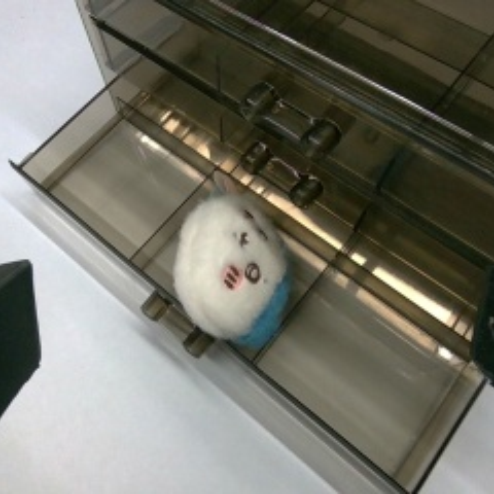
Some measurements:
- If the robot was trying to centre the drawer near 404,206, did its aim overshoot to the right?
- no
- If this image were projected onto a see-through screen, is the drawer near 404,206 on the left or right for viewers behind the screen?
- left
